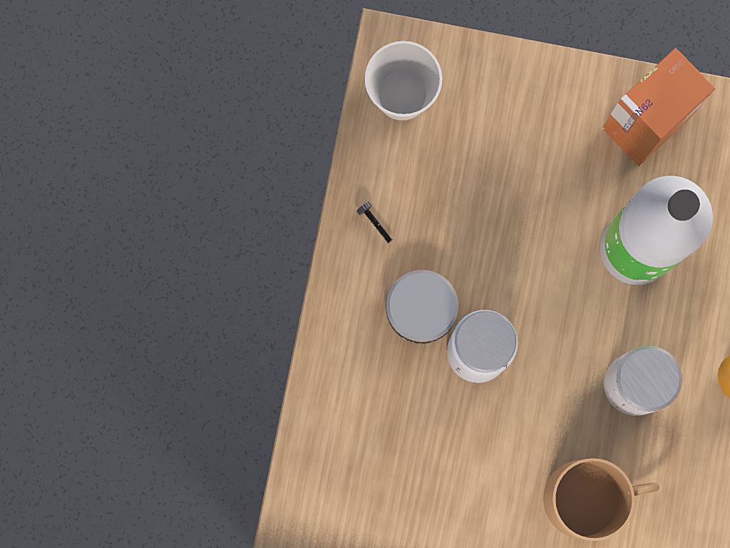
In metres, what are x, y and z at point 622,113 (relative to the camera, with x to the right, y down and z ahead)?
(0.294, -0.182, 1.906)

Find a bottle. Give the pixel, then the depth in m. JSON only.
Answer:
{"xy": [656, 230], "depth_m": 1.740}

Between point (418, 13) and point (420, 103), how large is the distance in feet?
3.15

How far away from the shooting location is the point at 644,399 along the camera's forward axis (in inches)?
73.59

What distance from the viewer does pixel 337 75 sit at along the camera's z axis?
2934 mm

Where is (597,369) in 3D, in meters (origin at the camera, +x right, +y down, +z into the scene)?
(0.275, 0.113, 1.984)

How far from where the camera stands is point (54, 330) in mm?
2877

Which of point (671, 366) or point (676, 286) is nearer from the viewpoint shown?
point (671, 366)

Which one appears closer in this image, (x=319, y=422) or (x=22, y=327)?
(x=319, y=422)

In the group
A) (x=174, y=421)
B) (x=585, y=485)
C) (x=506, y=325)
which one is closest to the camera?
(x=506, y=325)

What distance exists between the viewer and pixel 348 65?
2936mm

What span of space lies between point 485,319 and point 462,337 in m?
0.03

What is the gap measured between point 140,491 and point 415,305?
1.04 m

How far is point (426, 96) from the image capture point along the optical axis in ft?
6.62

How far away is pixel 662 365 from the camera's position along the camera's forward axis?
1.87 metres

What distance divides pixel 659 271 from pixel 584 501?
291 millimetres

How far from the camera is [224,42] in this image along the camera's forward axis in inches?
115.84

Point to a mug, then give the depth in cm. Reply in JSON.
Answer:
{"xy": [591, 499], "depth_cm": 196.0}

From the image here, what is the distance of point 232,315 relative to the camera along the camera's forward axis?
2879mm
